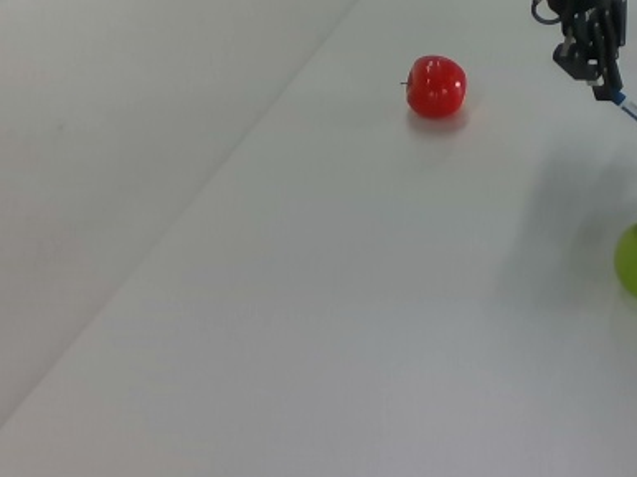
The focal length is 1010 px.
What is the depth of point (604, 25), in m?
1.113
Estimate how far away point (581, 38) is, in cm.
108.6
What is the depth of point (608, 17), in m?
1.104
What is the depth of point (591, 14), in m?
1.094
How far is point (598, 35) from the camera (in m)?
1.095
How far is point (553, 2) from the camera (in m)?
1.077
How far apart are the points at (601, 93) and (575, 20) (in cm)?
10.4
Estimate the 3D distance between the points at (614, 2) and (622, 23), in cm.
2.6
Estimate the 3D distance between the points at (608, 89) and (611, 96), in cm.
1.0
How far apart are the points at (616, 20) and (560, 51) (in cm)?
10.5
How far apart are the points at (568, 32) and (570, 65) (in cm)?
3.6
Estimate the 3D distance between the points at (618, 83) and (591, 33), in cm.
8.9
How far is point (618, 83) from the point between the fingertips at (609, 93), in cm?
1.5
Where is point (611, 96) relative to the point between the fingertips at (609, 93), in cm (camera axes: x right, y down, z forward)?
-0.2, 0.5, -1.9
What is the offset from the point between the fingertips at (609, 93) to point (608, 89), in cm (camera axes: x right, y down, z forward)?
-0.7, -0.2, -2.3
